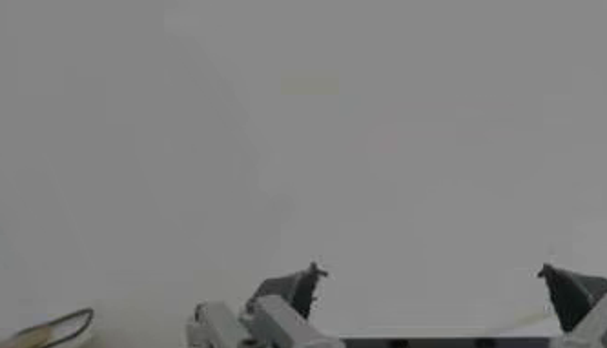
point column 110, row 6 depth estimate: 598 millimetres
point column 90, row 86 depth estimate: 608 millimetres
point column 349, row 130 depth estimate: 596 millimetres
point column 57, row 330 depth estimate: 607 millimetres
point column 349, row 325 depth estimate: 624 millimetres
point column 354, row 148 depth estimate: 598 millimetres
